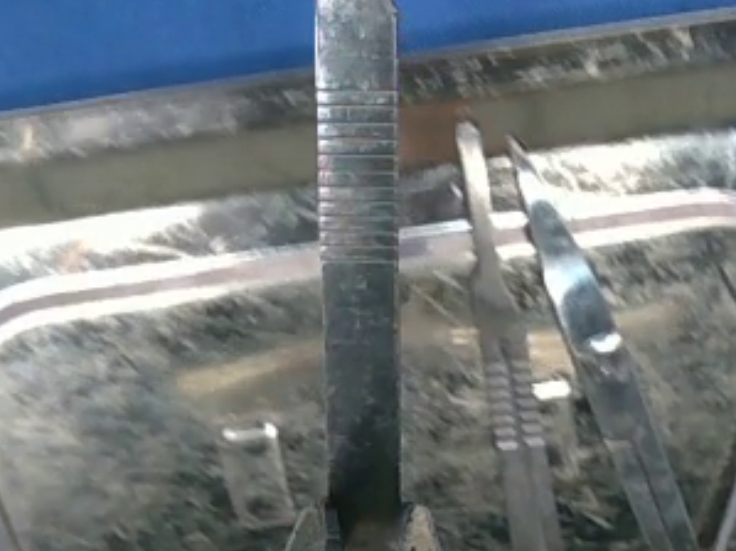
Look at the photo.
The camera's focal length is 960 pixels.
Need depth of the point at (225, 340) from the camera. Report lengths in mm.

186

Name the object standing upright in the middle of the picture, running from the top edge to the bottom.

A flat metal tool with grooves across it.

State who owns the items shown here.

Can't tell from the photo.

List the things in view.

Three slim metal tools, a shiny metal tray and a blue surface behind it.

